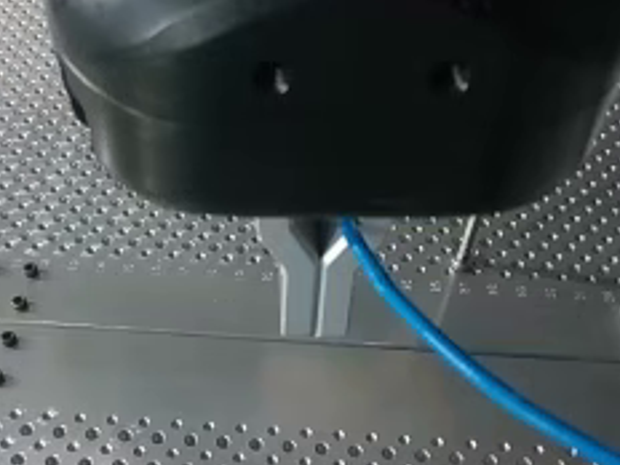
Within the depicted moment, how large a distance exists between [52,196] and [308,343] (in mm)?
236

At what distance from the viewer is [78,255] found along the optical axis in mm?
578

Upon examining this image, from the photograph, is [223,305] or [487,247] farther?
[487,247]

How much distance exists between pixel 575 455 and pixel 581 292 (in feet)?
0.43

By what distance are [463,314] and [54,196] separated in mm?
318

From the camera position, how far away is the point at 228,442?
0.48 metres

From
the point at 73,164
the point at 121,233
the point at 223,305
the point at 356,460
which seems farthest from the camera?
the point at 73,164

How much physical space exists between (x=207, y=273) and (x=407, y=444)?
7.29 inches

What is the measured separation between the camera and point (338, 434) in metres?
0.49

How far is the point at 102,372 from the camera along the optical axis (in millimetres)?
510

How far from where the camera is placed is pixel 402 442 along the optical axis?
0.50 metres

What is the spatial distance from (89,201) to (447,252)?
0.27m

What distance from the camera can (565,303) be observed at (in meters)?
0.58

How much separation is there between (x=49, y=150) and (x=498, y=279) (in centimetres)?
36.5

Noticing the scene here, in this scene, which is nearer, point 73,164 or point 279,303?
point 279,303

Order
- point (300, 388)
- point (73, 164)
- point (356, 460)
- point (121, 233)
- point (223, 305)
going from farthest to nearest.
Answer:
point (73, 164) > point (121, 233) > point (223, 305) > point (300, 388) > point (356, 460)

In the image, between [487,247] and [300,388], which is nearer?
[300,388]

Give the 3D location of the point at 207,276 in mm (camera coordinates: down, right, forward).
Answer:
(31, -73, 573)

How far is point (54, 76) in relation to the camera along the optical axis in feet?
2.36

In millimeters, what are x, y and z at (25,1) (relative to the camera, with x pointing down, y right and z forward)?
(-227, -280, 799)

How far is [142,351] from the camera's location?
0.52 metres

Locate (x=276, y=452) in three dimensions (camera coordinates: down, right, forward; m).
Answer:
(0.132, -0.020, 0.480)

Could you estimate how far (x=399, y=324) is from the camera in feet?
1.82
